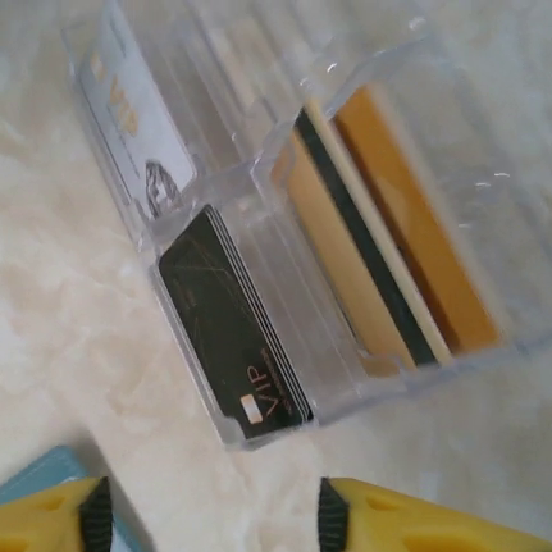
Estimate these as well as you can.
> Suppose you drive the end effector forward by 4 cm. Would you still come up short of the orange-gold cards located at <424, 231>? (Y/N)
Y
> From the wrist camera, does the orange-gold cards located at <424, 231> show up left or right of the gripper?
The orange-gold cards located at <424, 231>? right.
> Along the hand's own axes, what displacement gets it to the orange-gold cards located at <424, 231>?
Move the gripper 5.9 cm to the right, 3.2 cm up and 6.7 cm forward.
